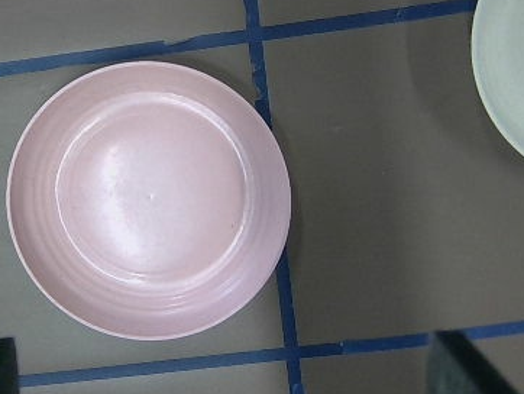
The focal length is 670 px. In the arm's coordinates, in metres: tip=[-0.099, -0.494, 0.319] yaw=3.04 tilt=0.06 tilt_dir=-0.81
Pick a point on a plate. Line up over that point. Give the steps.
Plate: pixel (151, 189)
Where the gripper would land: (208, 153)
Offset right in the image ≈ -0.043 m
Offset up in the image ≈ -0.025 m
Image right, in the arm's axes = (cos(yaw), sin(yaw)) = (cos(3.04), sin(3.04)) = (-0.995, 0.101)
Image up, in the arm's axes = (-sin(yaw), cos(yaw)) = (-0.101, -0.995)
Move = offset right × image right + offset up × image up = -0.043 × (-0.995, 0.101) + (-0.025) × (-0.101, -0.995) = (0.045, 0.021) m
New position = tip + move = (-0.099, -0.494) + (0.045, 0.021) = (-0.054, -0.473) m
Length of the move = √(0.045² + 0.021²) = 0.050 m
Lined up before the move (within 0.02 m)? 0.050 ≥ 0.02, so no
